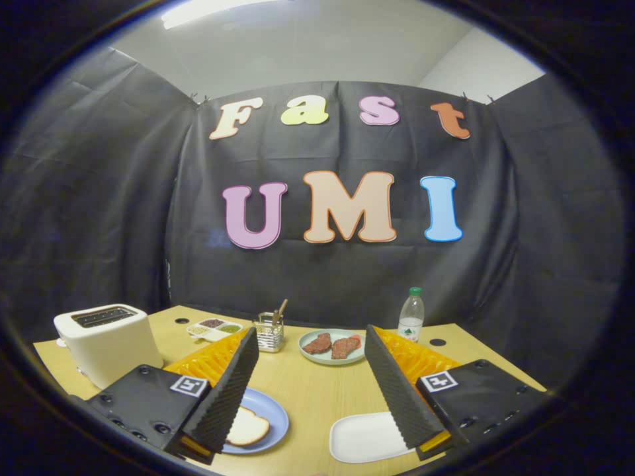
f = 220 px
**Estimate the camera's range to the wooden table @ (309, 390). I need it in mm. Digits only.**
352

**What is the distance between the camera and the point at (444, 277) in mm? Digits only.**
769

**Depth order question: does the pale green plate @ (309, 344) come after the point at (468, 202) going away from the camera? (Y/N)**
N

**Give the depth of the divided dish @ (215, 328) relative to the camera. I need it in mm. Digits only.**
599

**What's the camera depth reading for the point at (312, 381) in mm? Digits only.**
385

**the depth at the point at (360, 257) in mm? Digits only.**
853

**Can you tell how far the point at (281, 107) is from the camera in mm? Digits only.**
971

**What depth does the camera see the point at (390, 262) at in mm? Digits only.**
831

